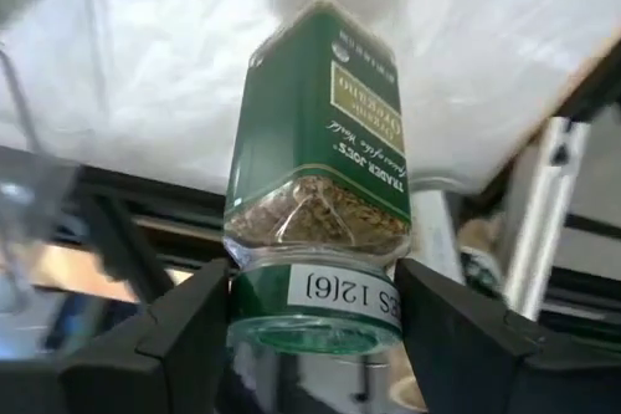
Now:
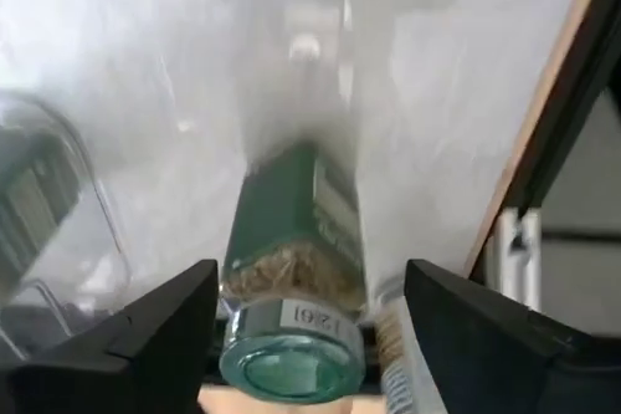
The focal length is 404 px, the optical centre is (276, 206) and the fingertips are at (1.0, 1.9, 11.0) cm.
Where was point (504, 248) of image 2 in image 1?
[544, 154]
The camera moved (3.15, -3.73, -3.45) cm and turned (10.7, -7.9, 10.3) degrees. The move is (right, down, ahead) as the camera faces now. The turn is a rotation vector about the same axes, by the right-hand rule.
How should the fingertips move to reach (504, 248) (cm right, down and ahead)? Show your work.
In image 1: (544, 154)
Lens distortion: small
Corrected for the turn = (544, 154) rotated by (-10.7, 7.9, -10.3) degrees = (618, 171)
Disparity in x = 618 - 504 = 114 px
Pixels from centre = 618 - 276 = 342 px
Depth = (focal length * move right - pixels from centre * move ahead) / disparity = (404 * 3.15 - 342 * (-3.45)) / 114 = (1272.6 - (-1179.9)) / 114 = 2452.5 / 114 = 21.5 cm
Right of the camera: about 12.3 cm
Down from the camera: about 2.2 cm
From the fingertips = (right, down, depth) - fingertips = (12.3, 2.2, 21.5) - (1.0, 1.9, 11.0) = (11.3, 0.3, 10.5) cm
Between the fingers? no
